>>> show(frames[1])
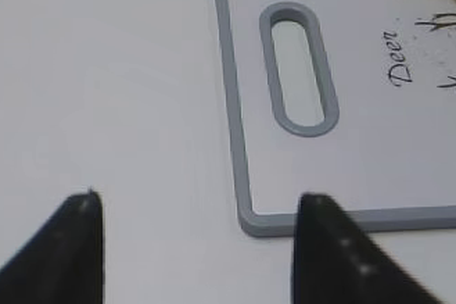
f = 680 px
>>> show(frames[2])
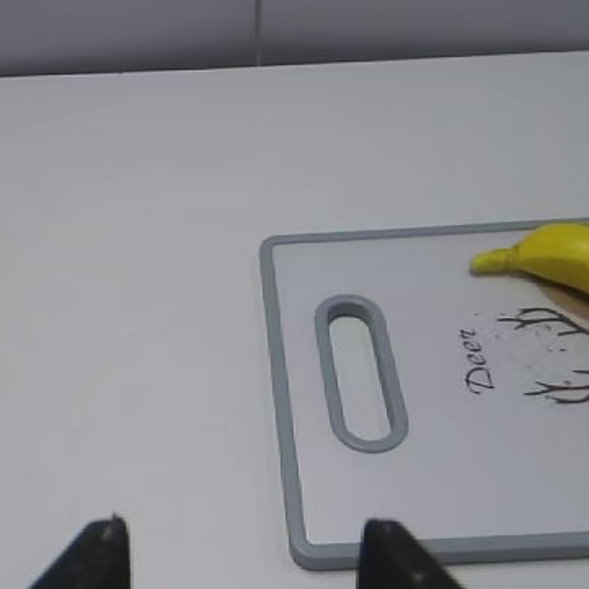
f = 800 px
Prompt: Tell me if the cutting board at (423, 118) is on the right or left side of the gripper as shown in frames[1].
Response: Right.

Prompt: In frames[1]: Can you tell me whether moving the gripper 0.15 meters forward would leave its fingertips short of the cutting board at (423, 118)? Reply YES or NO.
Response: YES.

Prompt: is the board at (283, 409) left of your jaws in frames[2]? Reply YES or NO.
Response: NO.

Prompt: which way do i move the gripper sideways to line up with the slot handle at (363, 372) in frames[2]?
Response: Right.

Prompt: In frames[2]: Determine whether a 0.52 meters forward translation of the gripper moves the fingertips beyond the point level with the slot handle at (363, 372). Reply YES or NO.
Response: YES.

